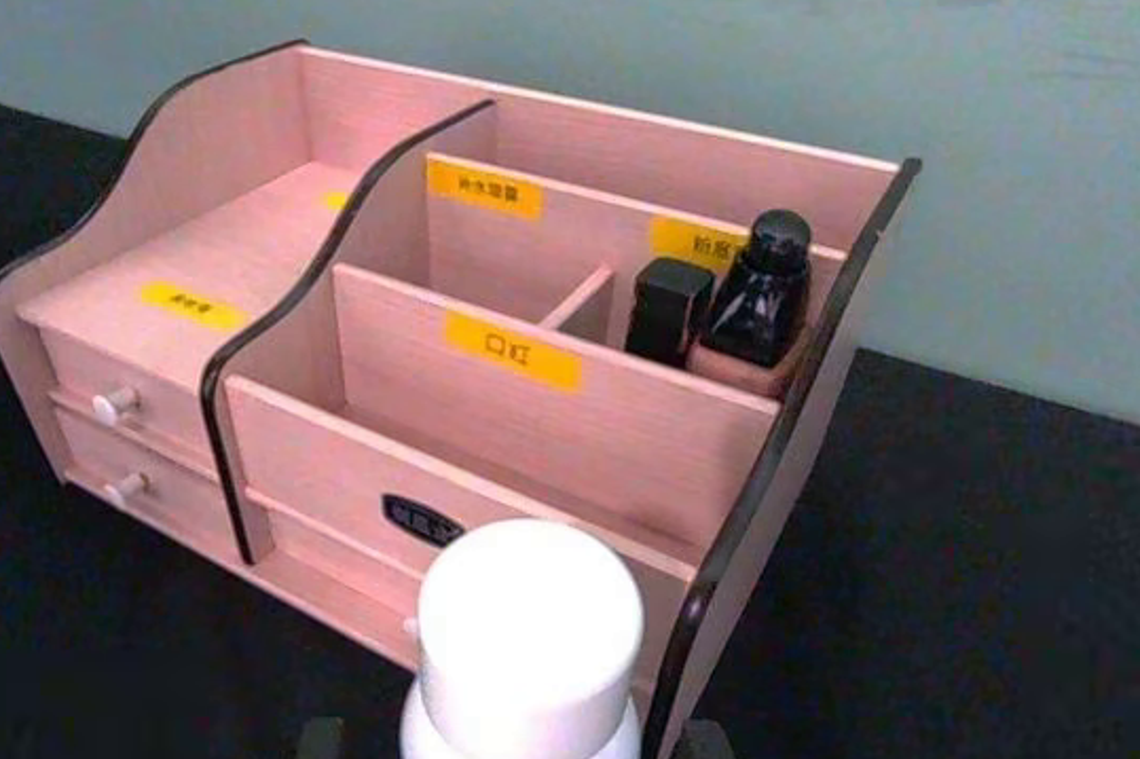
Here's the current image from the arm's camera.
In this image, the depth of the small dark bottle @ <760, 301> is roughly 236 mm.
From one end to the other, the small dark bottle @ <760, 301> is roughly 41 mm.
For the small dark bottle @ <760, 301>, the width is 22 mm.
